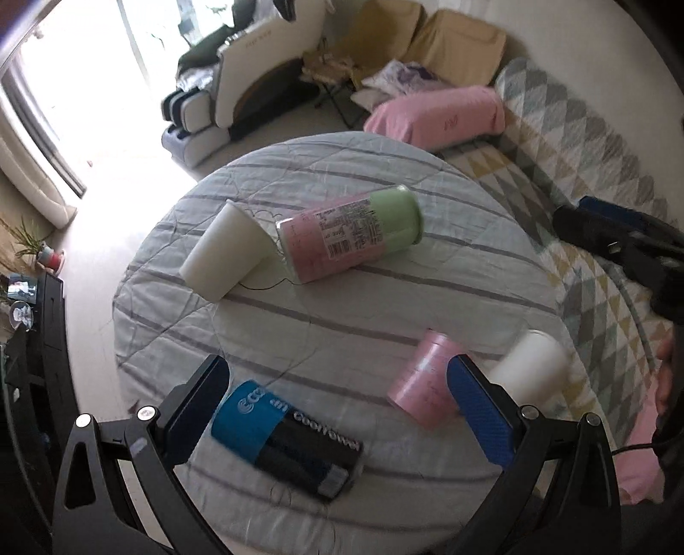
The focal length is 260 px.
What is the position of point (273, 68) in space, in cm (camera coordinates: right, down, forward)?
(-37.4, -127.3, 116.2)

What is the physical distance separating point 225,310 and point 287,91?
1746 millimetres

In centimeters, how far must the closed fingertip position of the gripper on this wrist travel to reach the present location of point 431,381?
9.2

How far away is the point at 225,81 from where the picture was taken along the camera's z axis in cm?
101.0

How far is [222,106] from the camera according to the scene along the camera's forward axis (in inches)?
44.84

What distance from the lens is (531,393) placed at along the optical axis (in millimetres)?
156

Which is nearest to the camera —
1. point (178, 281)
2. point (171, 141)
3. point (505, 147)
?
point (178, 281)

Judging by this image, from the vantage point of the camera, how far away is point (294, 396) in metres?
0.221

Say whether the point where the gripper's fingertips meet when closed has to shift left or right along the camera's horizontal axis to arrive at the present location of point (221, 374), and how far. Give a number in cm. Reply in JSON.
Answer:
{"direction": "left", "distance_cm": 4.9}

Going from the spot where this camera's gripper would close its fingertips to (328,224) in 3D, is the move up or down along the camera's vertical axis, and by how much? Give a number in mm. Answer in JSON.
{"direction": "up", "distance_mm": 83}

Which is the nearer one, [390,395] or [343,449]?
[343,449]

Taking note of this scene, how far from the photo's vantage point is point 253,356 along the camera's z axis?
237 mm

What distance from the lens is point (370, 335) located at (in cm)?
24.3

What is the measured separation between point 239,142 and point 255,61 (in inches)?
22.01

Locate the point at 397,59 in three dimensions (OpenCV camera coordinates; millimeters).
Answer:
(339, -1213, 1033)

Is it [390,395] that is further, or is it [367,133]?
[367,133]

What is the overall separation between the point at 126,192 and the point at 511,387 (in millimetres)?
2142

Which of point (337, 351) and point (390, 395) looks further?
point (337, 351)

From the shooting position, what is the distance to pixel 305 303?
25.8 centimetres

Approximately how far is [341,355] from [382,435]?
0.085 meters

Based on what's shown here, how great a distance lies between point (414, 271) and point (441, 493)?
9.15 inches

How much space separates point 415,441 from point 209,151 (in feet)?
5.766

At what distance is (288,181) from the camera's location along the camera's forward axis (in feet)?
1.069

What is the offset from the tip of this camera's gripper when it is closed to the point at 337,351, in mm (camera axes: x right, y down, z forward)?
(2, 31, 108)

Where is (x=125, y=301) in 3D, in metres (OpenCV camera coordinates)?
(-0.271, 0.026, 0.259)

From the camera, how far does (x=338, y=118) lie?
1.502 metres

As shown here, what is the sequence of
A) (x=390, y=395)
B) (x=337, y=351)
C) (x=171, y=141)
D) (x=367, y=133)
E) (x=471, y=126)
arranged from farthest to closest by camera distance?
(x=171, y=141)
(x=471, y=126)
(x=367, y=133)
(x=337, y=351)
(x=390, y=395)
